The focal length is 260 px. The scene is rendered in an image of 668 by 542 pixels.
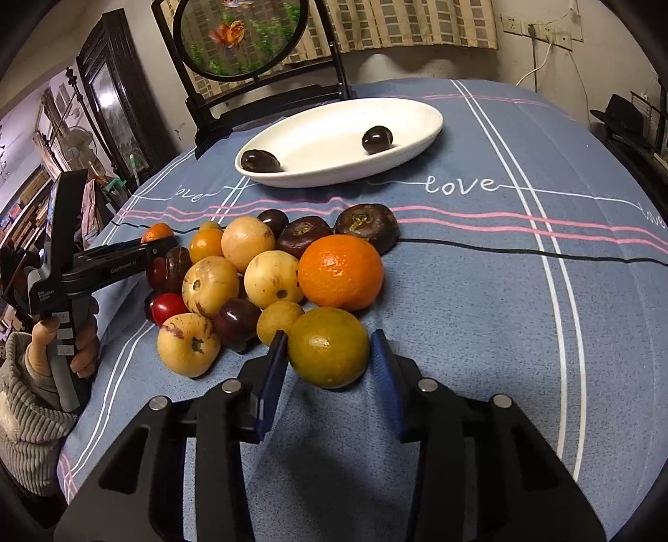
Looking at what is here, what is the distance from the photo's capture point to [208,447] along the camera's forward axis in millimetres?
47

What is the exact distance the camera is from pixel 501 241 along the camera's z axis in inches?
5.53

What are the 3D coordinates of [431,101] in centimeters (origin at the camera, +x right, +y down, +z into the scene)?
(16.6, -28.2, 32.9)

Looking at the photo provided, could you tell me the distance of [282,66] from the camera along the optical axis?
75.0 centimetres

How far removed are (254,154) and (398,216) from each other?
0.165 metres

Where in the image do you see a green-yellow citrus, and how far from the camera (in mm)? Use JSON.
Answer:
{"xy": [328, 346], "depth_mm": 101}

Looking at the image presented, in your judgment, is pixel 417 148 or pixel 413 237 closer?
pixel 413 237

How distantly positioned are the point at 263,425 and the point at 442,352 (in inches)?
3.47

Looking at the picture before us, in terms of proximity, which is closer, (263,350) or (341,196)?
(263,350)

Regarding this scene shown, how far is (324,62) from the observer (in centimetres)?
35.3

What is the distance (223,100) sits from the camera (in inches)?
17.11

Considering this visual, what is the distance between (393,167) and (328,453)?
0.219m

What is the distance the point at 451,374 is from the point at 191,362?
0.141 meters

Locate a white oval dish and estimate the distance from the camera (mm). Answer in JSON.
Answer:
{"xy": [317, 124], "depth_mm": 352}

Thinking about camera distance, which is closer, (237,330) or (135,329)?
(237,330)

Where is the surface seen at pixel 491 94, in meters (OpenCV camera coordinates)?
(0.294, -0.326, 0.313)

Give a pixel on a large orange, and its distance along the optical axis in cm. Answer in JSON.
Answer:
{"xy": [340, 273], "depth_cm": 12.1}

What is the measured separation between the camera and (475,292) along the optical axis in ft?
0.416

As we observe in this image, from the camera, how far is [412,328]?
0.126 m

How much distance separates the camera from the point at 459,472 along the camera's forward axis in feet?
0.130
